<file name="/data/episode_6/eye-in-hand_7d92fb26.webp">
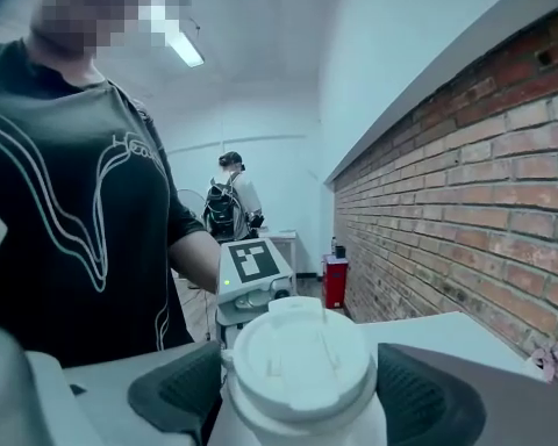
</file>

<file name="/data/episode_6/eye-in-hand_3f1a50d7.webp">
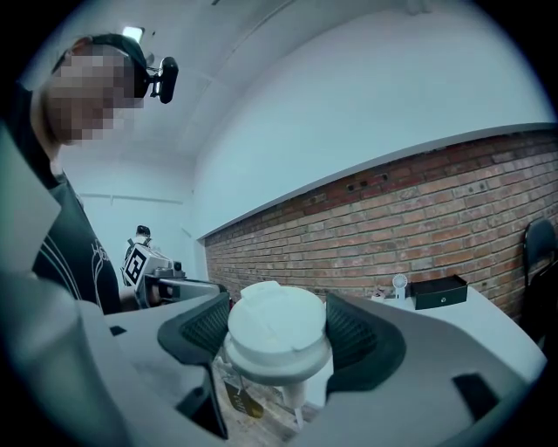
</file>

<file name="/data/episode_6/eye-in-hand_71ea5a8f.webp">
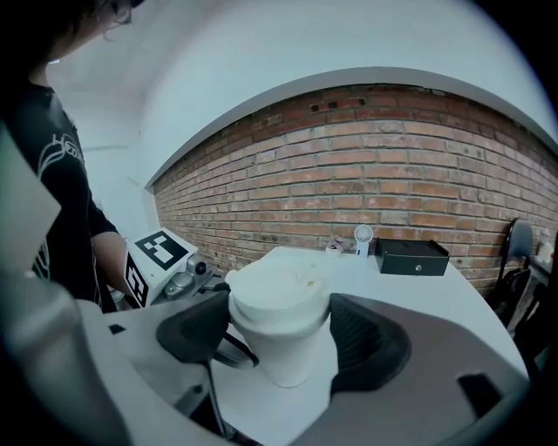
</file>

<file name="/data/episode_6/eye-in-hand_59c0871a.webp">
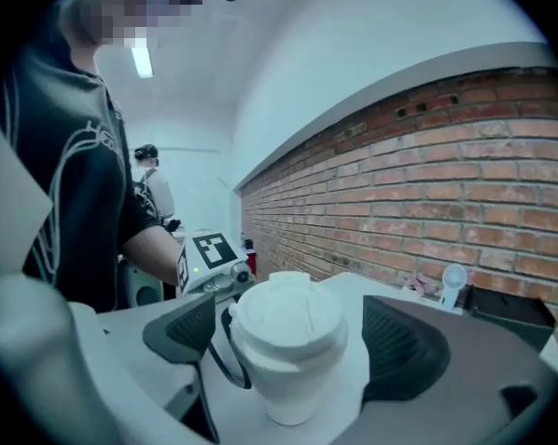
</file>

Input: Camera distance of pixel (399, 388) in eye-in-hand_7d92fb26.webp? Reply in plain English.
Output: 0.04 m or so.
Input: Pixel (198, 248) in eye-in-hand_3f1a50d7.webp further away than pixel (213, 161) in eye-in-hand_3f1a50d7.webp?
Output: Yes
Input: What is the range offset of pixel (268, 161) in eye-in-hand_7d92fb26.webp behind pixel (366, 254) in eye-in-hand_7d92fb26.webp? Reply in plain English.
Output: Around 1.36 m deeper.
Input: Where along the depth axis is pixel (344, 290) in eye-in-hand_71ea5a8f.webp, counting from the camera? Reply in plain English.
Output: I'd estimate 0.33 m.
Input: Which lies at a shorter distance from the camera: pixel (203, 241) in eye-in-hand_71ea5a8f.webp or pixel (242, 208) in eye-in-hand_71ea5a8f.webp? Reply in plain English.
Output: Pretty sure it's pixel (242, 208) in eye-in-hand_71ea5a8f.webp.
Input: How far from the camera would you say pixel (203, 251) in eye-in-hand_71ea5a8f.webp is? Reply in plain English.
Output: Depth: 1.08 m.
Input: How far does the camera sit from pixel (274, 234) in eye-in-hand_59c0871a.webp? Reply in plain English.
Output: Roughly 1.22 m from the viewpoint.
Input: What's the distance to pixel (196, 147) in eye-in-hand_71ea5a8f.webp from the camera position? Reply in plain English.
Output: Looks like 0.80 m.
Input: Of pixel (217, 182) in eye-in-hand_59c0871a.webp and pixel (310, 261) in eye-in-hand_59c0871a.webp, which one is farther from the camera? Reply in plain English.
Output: Pixel (217, 182) in eye-in-hand_59c0871a.webp is more distant.
